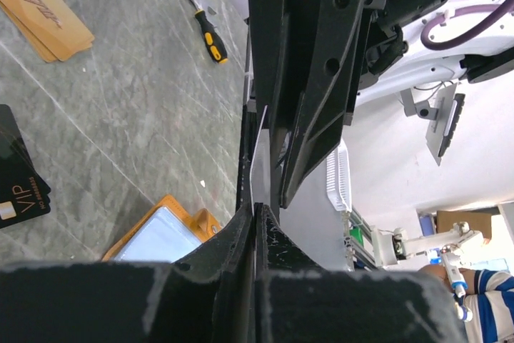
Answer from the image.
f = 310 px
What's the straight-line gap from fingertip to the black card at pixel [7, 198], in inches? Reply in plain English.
The separation between the fingertips and the black card at pixel [7, 198] measures 7.3 in.
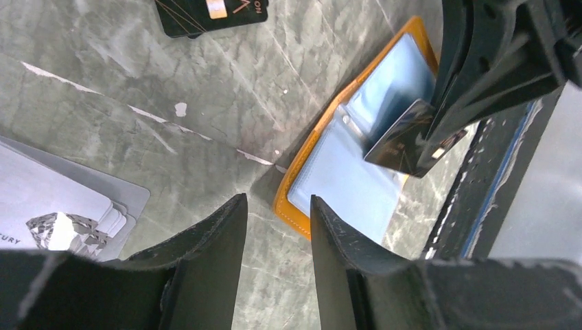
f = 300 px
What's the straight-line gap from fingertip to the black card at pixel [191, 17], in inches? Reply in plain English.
The separation between the fingertips and the black card at pixel [191, 17] measures 3.8 in.
